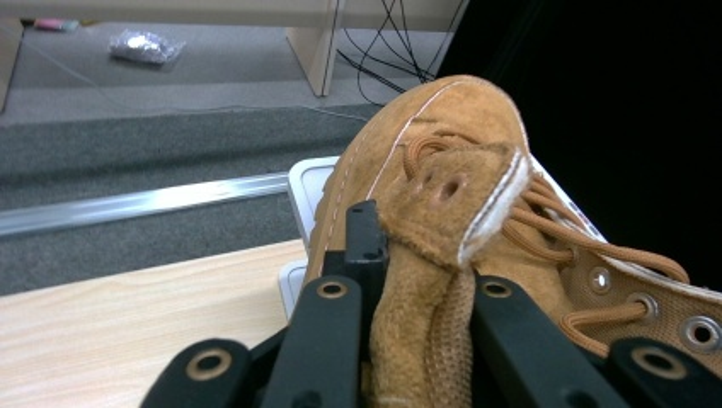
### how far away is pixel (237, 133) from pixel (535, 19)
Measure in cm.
Estimated: 110.3 cm.

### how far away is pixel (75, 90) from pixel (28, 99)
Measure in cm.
Estimated: 14.6 cm.

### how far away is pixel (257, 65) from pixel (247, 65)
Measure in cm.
Estimated: 4.7 cm.

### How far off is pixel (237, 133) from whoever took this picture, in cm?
That's 144.6 cm.

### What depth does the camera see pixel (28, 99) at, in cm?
I'd estimate 132.8 cm.

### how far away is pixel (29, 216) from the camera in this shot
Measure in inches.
It's about 41.4 in away.

